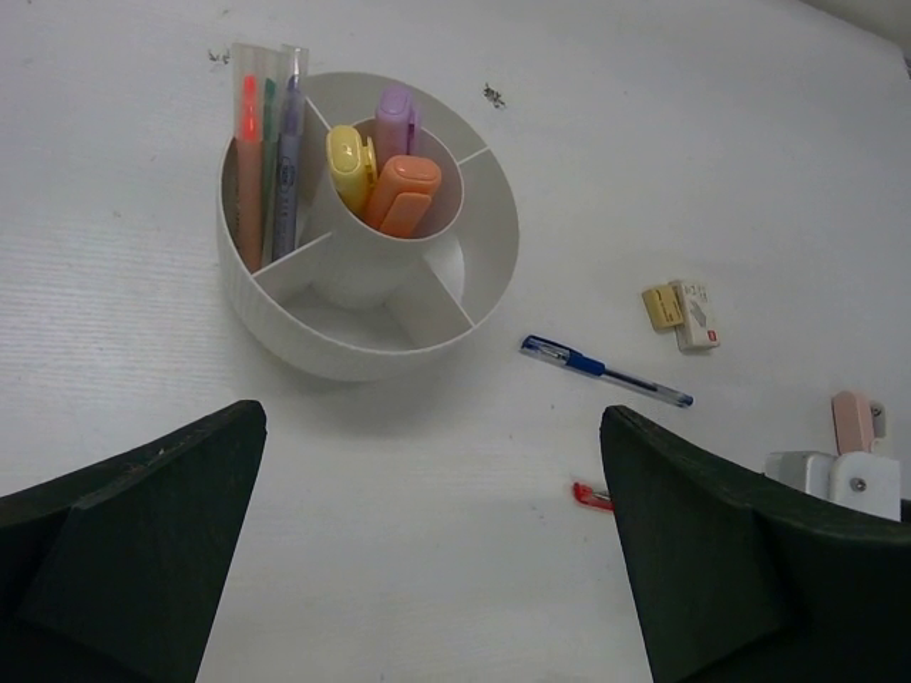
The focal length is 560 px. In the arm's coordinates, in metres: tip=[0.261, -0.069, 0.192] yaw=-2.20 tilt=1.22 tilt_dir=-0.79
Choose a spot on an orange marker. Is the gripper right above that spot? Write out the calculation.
Orange marker: pixel (409, 181)
Where the gripper would land: (312, 471)
Error right in the image ≈ 0.004 m
Error up in the image ≈ 0.097 m
Image right, in the arm's axes = (cos(yaw), sin(yaw)) = (cos(-2.20), sin(-2.20)) = (-0.589, -0.808)
Image up, in the arm's axes = (-sin(yaw), cos(yaw)) = (0.808, -0.589)
Move = error right × image right + error up × image up = 0.004 × (-0.589, -0.808) + 0.097 × (0.808, -0.589) = (0.076, -0.060) m
Target = tip + move = (0.261, -0.069) + (0.076, -0.060) = (0.337, -0.129) m
Distance to move = √(0.076² + (-0.060)²) = 0.097 m
Lined up (within 0.02 m)? 0.097 ≥ 0.02, so no
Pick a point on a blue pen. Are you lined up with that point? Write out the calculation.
Blue pen: pixel (538, 347)
Where the gripper would land: (312, 471)
Error right in the image ≈ 0.143 m
Error up in the image ≈ 0.087 m
Image right, in the arm's axes = (cos(yaw), sin(yaw)) = (cos(-2.20), sin(-2.20)) = (-0.589, -0.808)
Image up, in the arm's axes = (-sin(yaw), cos(yaw)) = (0.808, -0.589)
Move = error right × image right + error up × image up = 0.143 × (-0.589, -0.808) + 0.087 × (0.808, -0.589) = (-0.014, -0.167) m
Target = tip + move = (0.261, -0.069) + (-0.014, -0.167) = (0.247, -0.236) m
Distance to move = √((-0.014)² + (-0.167)²) = 0.168 m
Lined up (within 0.02 m)? 0.168 ≥ 0.02, so no
